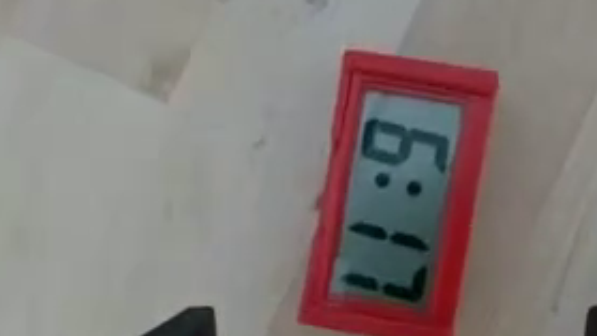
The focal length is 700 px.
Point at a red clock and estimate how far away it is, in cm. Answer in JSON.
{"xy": [401, 227], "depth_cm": 14.6}
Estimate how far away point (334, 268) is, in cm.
14.7
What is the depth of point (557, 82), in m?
0.164
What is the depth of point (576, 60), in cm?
16.4
